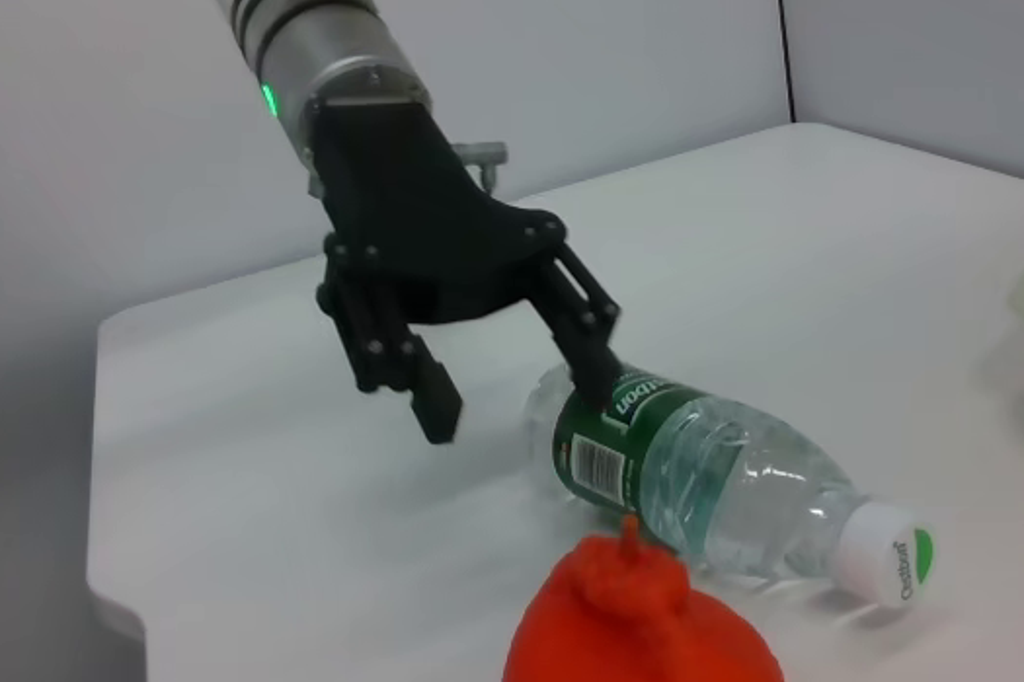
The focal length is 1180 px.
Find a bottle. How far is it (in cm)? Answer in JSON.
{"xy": [720, 480], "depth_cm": 41.8}
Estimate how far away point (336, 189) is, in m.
0.410
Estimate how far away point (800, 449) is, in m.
0.418
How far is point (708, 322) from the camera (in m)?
0.663
